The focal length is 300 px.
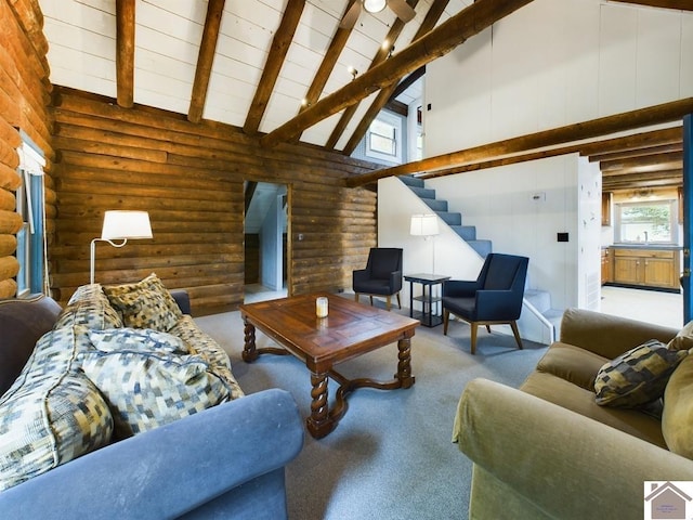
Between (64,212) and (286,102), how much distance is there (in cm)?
335

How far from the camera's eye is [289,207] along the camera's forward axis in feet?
18.4

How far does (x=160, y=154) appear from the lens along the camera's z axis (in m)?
4.20

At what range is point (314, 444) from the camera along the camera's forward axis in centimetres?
176

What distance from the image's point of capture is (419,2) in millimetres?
4527

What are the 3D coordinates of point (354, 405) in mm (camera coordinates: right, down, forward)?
(57, 1027, 2127)

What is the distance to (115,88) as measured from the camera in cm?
375

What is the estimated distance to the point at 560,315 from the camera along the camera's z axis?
12.0 ft

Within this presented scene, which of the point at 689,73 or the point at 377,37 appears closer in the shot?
the point at 689,73

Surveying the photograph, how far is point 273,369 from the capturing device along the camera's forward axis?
2.70 meters

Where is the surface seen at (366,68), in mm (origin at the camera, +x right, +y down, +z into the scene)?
(337, -3217, 5078)

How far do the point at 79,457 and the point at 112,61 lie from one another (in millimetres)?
4409

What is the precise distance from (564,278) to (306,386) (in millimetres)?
3687

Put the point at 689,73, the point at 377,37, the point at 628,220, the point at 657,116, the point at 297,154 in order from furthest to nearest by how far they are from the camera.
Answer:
the point at 628,220 > the point at 297,154 > the point at 377,37 > the point at 689,73 > the point at 657,116

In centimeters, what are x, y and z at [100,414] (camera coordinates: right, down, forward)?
(-69, 43, 84)

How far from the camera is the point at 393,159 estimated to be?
305 inches

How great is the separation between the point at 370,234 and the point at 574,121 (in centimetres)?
414

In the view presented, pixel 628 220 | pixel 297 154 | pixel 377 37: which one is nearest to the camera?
pixel 377 37

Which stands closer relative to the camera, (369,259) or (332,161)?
(369,259)

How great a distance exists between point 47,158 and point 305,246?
367cm

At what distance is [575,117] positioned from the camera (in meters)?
4.09

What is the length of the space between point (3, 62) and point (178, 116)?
2458 mm

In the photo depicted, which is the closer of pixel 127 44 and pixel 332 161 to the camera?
pixel 127 44
